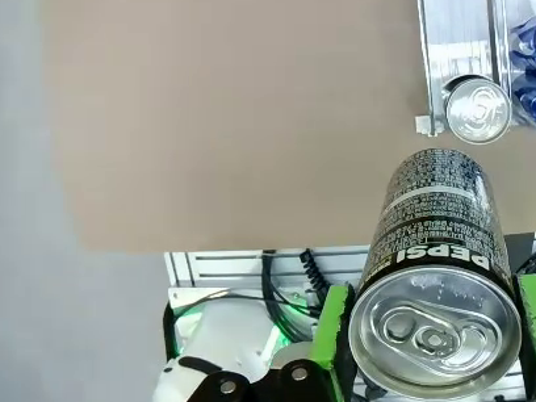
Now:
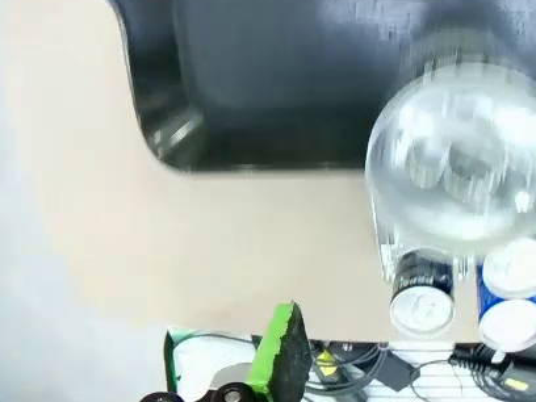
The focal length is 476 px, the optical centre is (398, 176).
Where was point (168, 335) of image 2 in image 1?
[169, 307]
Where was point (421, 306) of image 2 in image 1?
[477, 104]
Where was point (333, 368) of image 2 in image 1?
hidden
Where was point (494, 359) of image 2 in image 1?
hidden
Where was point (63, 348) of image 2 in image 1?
[46, 396]
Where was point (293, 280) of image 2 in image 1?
[325, 169]
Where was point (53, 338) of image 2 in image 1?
[36, 385]
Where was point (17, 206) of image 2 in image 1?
[6, 238]
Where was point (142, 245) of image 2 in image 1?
[163, 149]
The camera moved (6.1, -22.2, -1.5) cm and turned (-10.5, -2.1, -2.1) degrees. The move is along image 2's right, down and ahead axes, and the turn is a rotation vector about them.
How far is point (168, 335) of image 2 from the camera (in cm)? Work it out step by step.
Match in image 1: (169, 307)
Lens distortion: too large to triangulate
Estimated depth ≈ 77.7 cm
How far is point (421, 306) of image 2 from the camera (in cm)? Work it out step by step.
Match in image 1: (477, 104)
Lens distortion: small
Without the rotation = (477, 104) rotated by (10.5, 2.1, 2.1) degrees = (504, 14)
Parallax in y = 14 - 306 = -292 px
Pixels from centre = 14 - 176 = -162 px
Depth = (focal length × move down - pixels from centre × move ahead) / parallax = (476 × (-22.2) - (-162) × (-1.5)) / (-292) = (-10567.2 - 243) / (-292) = -10810.2 / (-292) = 37.0 cm
